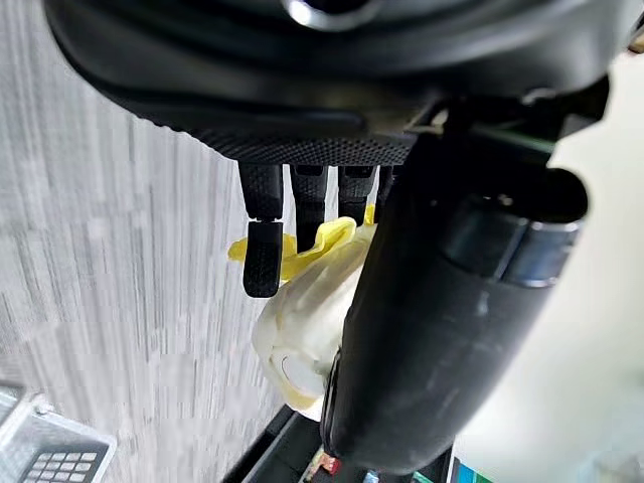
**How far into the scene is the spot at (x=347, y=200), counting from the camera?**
Approx. 15 cm.

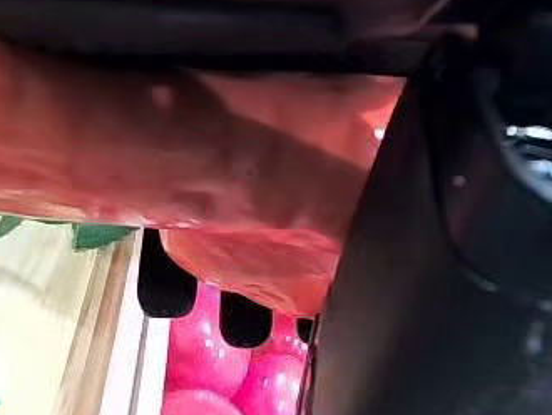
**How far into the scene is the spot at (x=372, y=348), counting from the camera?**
Approx. 7 cm.

